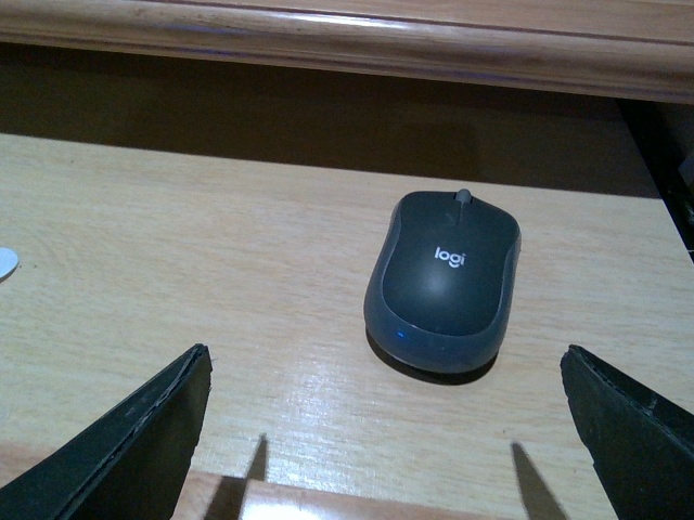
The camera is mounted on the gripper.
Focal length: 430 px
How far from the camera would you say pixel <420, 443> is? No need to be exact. about 15 cm
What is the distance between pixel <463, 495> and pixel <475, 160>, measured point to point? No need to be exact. about 18 cm
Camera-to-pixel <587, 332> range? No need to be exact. about 18 cm
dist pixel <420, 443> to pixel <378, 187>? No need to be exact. about 14 cm
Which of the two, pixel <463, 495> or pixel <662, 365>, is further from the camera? pixel <662, 365>
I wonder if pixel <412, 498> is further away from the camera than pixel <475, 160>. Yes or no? no
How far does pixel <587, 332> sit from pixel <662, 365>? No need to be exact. about 3 cm
